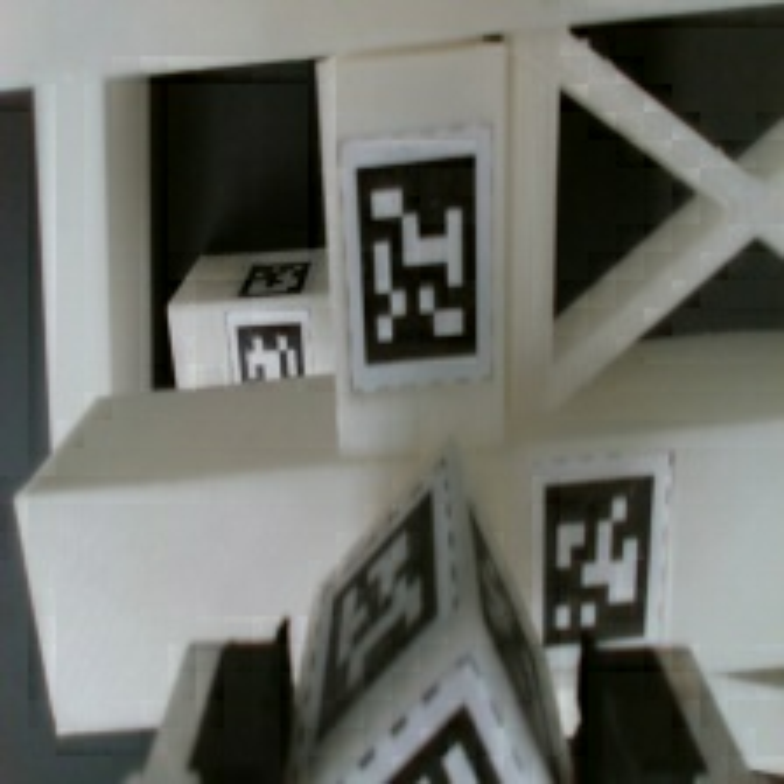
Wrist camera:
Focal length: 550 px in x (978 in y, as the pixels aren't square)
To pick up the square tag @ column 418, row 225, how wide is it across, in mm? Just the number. 24
